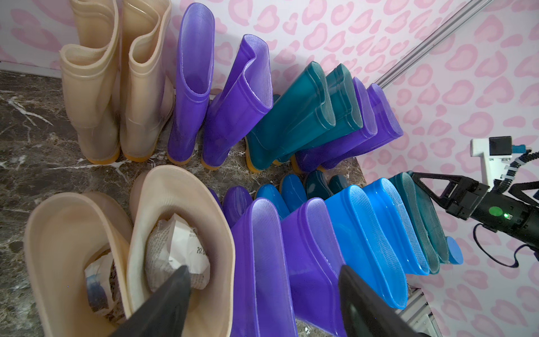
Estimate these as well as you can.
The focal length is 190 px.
Input: Where do I need to move, side to side and up and down, to be pointing at the purple boot seen at (197, 29)?
Output: left by 94 mm and up by 132 mm
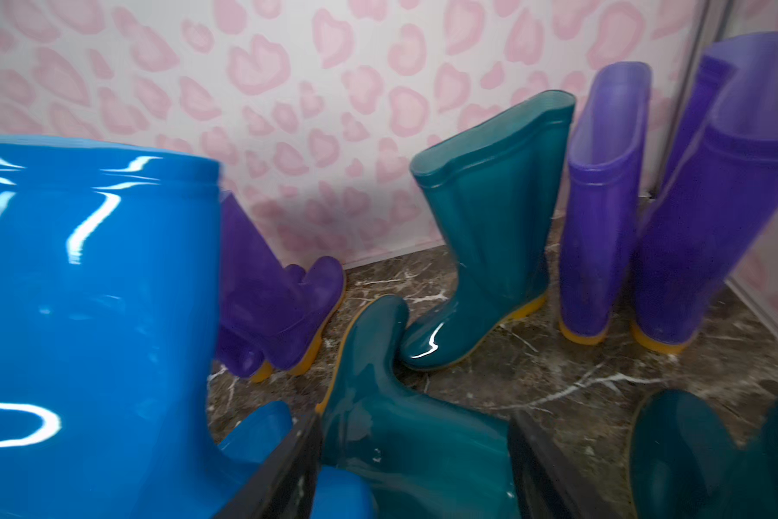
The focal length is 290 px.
Input: Where do I need to move, side to side and up and down, to be pointing at the paper-stuffed teal boot seen at (488, 175)?
Output: right by 69 mm and up by 34 mm
